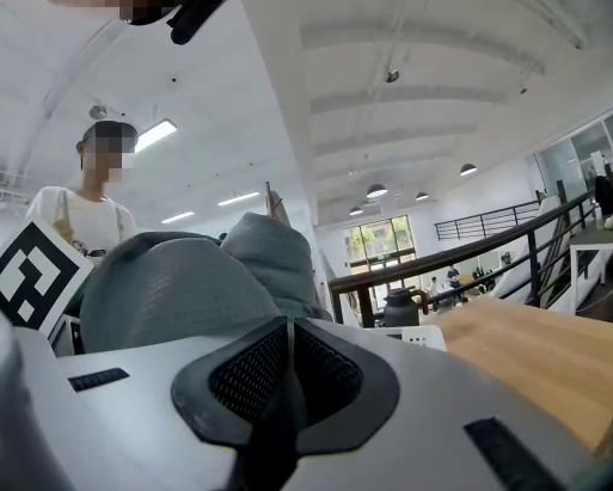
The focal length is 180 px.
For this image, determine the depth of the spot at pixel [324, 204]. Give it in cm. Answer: 653.5cm or so.
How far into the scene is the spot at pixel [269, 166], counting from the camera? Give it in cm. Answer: About 428.5cm from the camera.
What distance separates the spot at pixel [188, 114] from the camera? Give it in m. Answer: Approximately 2.018m.
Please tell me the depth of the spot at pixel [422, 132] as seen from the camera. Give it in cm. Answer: It's 389.1cm away.
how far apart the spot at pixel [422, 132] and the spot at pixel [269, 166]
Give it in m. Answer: ~4.232m
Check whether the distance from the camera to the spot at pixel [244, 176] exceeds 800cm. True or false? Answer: false
